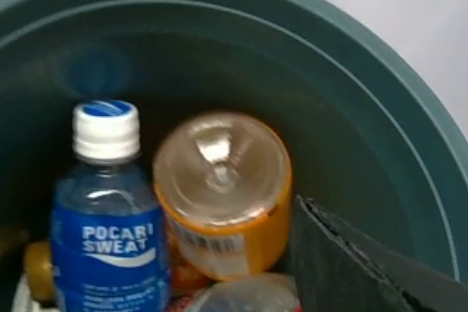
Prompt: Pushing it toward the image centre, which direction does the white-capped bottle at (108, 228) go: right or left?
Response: right

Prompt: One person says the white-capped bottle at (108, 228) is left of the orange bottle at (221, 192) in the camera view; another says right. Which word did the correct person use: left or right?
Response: left

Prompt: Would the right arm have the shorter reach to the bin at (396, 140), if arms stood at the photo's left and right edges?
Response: yes

